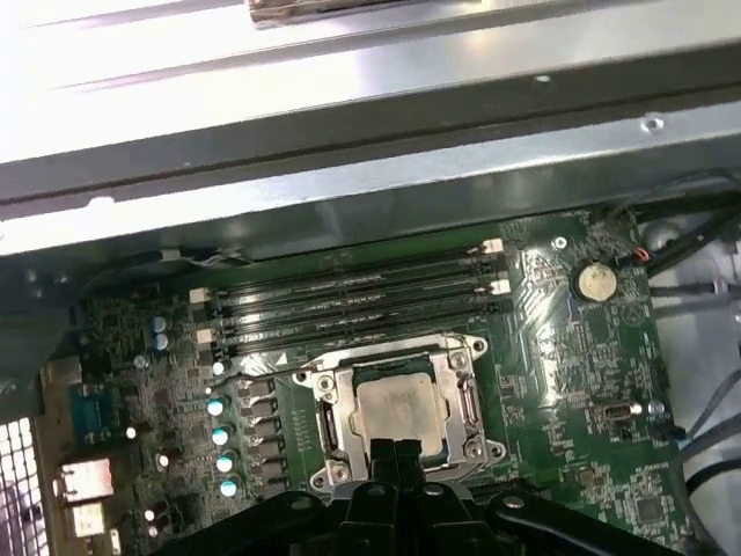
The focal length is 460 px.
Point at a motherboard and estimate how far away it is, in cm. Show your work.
Location: (498, 344)
Edges: (77, 446), (663, 374)
Apparent size = √((663 − 77)² + (446 − 374)²) = 590 px
True size ≈ 29.9 cm
Depth = focal length × true size / apparent size = 460 × 29.9 / 590 = 23.3 cm
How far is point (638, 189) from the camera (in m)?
0.221
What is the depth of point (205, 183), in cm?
9.4
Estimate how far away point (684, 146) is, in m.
0.099
